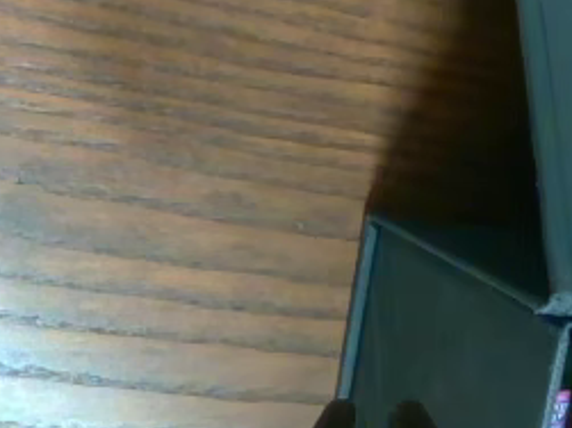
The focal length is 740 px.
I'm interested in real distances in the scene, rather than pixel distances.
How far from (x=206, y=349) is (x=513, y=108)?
109 millimetres

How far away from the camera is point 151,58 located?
17.5 cm

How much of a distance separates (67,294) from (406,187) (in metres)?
0.091

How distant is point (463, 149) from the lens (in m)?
0.206

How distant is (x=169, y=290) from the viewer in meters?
0.190

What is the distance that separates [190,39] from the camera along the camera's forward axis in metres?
0.177

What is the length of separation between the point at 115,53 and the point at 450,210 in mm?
100

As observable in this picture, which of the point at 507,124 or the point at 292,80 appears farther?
the point at 507,124

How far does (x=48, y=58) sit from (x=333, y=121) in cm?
7.0

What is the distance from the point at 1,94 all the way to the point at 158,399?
0.084 m

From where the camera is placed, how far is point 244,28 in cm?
18.0

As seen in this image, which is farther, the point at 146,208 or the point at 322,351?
the point at 322,351

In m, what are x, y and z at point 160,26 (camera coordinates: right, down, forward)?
(-0.029, -0.044, 0.174)

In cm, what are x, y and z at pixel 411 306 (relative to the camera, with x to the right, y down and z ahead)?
(3.1, 2.3, 18.2)

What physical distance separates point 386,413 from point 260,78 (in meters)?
0.090

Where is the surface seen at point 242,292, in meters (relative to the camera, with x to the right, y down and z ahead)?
(-0.011, 0.020, 0.196)

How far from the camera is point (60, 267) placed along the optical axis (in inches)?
7.12

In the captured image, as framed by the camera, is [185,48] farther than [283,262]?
No

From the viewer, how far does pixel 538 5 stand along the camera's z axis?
13.8 centimetres

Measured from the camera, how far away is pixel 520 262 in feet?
0.521

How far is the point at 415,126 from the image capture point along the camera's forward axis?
20.0cm
